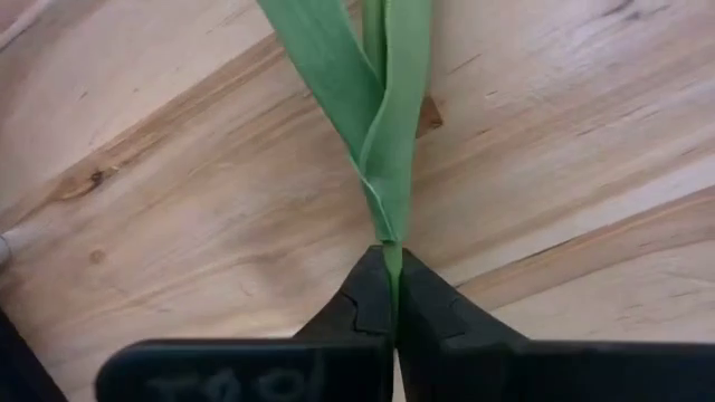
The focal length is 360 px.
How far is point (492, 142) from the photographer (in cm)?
9.5

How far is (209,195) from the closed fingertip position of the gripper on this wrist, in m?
0.062

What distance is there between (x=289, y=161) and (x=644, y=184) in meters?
0.095

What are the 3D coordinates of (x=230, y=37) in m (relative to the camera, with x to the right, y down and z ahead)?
(-0.036, -0.046, 0.099)

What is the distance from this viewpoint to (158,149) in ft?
0.369

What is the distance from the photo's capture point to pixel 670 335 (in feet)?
0.330

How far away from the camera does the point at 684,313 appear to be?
0.323 feet

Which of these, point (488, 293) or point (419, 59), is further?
point (488, 293)

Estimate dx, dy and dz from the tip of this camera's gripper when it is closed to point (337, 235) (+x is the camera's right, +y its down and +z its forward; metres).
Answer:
(-0.017, -0.010, 0.000)

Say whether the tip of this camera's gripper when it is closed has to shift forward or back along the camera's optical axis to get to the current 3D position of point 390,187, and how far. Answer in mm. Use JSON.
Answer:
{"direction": "back", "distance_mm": 21}

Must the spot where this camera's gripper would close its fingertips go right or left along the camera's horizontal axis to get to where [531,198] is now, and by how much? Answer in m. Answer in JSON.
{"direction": "right", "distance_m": 0.036}

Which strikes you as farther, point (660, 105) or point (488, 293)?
point (488, 293)

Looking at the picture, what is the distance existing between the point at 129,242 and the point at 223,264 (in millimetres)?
36

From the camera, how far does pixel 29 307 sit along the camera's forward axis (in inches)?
5.54

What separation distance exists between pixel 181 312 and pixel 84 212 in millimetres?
48

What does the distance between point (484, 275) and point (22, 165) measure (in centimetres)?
15.7

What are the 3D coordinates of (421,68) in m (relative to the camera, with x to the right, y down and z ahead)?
(0.015, -0.032, 0.085)

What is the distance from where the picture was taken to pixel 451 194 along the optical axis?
0.330 ft

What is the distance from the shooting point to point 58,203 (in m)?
0.125

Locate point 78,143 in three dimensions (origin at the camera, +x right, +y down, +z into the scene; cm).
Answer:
(-9.2, -2.0, 11.7)

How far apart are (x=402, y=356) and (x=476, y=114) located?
0.063 metres

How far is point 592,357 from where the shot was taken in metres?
0.035

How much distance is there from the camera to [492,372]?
0.139ft
